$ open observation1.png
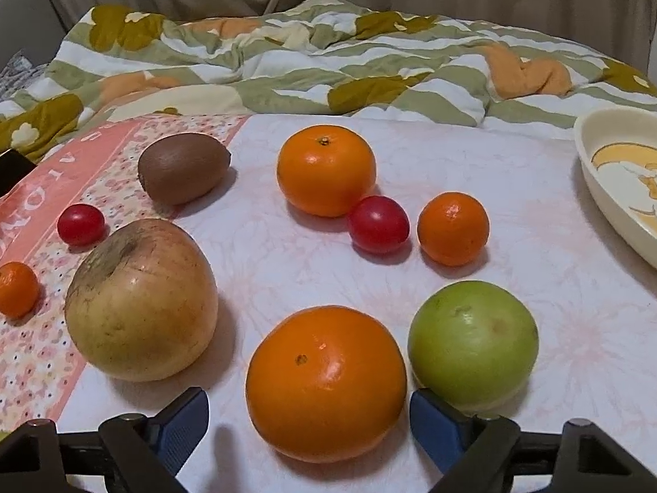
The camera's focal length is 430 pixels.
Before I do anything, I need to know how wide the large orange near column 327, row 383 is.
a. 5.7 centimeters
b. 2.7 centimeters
a

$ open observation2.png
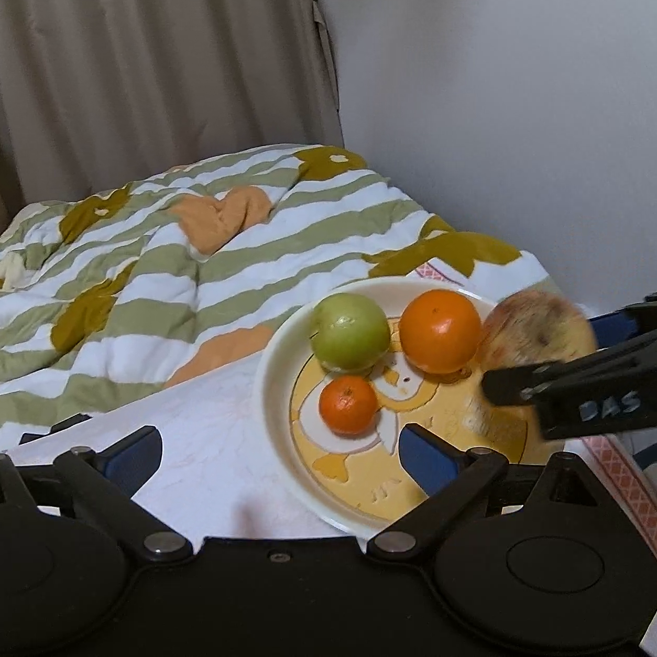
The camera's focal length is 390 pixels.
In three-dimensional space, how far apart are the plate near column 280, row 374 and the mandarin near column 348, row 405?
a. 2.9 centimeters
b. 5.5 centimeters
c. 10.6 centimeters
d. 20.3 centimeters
b

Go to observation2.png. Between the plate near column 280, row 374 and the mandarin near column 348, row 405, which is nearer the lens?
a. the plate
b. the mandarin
b

